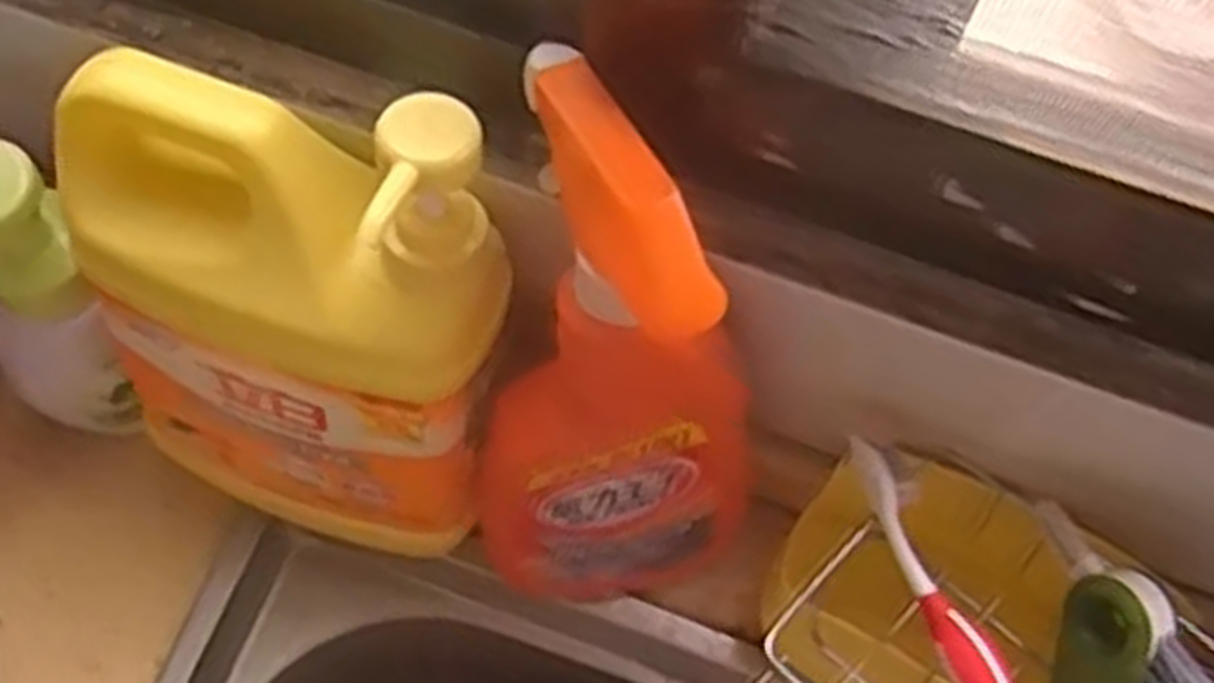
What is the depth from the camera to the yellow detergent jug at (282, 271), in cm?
45.0
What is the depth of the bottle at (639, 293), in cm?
44.5
